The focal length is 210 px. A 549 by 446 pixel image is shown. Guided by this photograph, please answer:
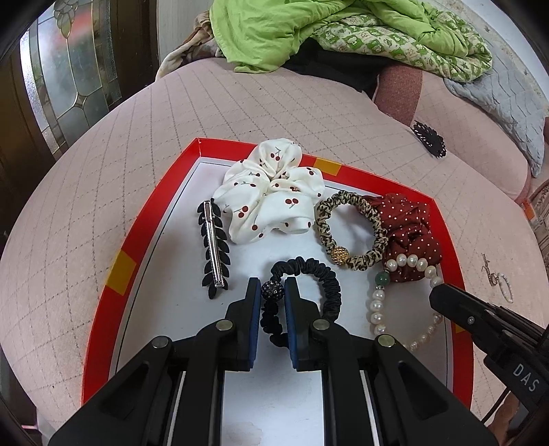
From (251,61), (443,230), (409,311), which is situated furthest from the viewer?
(251,61)

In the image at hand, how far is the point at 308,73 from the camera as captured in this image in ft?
1.309

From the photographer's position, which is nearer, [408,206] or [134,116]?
[408,206]

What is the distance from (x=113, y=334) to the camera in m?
0.091

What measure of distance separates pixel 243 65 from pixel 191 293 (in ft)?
1.529

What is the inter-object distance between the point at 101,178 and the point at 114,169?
1.9cm

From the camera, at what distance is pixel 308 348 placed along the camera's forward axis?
70 millimetres

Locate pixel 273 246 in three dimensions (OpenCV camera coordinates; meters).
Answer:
(0.000, 0.012, 0.151)

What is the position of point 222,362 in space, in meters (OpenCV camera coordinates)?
(-0.019, 0.050, 0.067)

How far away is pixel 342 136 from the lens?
0.279 m

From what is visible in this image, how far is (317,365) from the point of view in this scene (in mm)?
66

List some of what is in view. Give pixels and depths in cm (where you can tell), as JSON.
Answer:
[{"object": "green blanket", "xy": [292, 31]}, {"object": "black hair tie", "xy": [318, 284]}, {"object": "pink quilted bed", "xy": [240, 113], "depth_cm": 27.4}, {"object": "red-rimmed tray", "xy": [150, 213], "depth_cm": 13.3}]

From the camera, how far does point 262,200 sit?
0.417ft

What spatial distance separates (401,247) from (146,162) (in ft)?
0.859

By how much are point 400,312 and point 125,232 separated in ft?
0.761

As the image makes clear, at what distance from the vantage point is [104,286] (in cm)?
9.0

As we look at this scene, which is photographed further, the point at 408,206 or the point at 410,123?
the point at 410,123

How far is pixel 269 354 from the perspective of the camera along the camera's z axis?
0.110 metres
